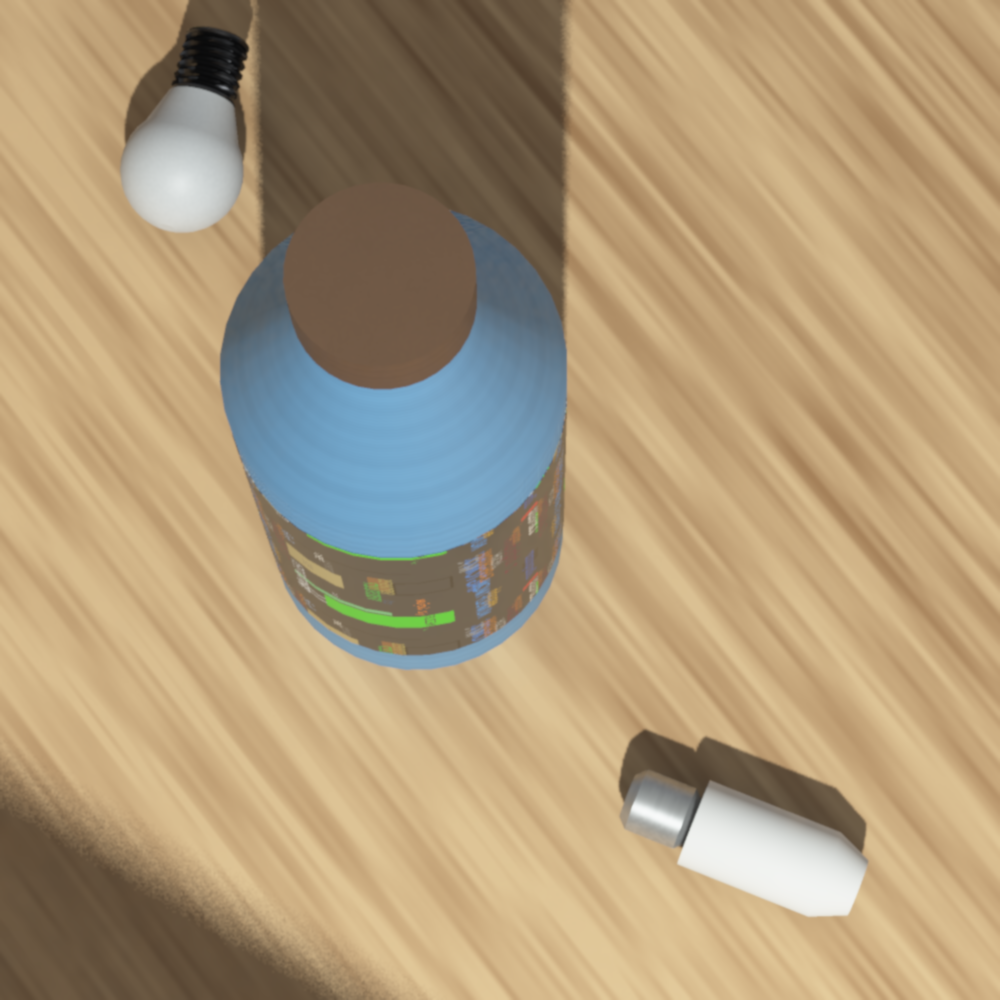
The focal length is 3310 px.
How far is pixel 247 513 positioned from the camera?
2.220 ft

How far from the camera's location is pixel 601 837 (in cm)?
66.0

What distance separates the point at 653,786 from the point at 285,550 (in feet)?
0.302

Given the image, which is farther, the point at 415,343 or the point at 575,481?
the point at 575,481

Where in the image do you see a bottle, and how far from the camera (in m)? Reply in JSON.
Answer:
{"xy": [402, 425], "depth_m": 0.536}

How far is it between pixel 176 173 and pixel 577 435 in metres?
0.097

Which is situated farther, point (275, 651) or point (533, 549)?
point (275, 651)

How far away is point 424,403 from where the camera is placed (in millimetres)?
533

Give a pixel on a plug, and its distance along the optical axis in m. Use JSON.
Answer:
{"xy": [748, 844], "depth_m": 0.641}

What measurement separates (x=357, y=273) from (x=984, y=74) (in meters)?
0.228

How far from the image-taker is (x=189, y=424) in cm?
68.2

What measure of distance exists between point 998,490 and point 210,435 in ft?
0.530

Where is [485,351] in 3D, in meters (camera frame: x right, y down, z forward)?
(-0.002, -0.024, 0.538)

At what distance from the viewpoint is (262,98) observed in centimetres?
69.9

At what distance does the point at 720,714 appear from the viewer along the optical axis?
0.665 meters

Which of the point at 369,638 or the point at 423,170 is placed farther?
the point at 423,170

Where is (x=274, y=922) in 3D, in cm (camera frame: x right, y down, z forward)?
(-4.5, 8.4, 65.6)

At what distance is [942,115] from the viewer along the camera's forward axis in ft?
2.284

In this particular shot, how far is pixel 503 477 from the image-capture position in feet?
1.821
